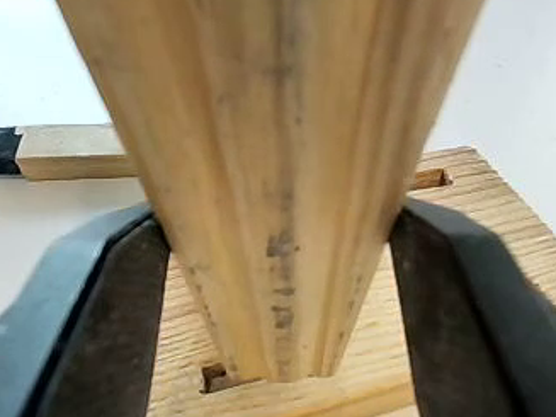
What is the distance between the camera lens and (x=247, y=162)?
0.235 ft

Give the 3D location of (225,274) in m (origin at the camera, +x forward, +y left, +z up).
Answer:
(0.100, 0.010, -0.013)

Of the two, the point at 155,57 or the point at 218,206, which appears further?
the point at 218,206

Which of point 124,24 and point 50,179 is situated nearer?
point 124,24

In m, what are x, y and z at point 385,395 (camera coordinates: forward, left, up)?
(0.214, -0.044, -0.076)

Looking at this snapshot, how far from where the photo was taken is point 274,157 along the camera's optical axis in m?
0.070

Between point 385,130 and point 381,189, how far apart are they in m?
0.014

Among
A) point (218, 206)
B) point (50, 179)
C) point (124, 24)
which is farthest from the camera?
point (50, 179)

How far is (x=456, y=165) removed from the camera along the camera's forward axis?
311 millimetres

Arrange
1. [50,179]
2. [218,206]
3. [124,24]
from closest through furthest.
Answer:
[124,24] < [218,206] < [50,179]

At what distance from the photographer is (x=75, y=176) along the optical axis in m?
0.331

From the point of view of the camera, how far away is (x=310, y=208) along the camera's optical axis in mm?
80

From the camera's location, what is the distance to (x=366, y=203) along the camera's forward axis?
0.082 metres

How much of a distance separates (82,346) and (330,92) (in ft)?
0.144

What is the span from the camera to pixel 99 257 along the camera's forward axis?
7.6 centimetres

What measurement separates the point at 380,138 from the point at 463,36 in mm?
17

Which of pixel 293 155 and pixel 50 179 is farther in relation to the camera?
pixel 50 179

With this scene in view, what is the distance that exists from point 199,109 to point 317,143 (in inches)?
0.63

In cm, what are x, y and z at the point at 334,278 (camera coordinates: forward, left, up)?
(10.2, -1.1, -1.4)

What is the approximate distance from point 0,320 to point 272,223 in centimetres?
3.9

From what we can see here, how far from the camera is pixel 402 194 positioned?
0.086m

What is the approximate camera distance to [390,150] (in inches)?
2.86
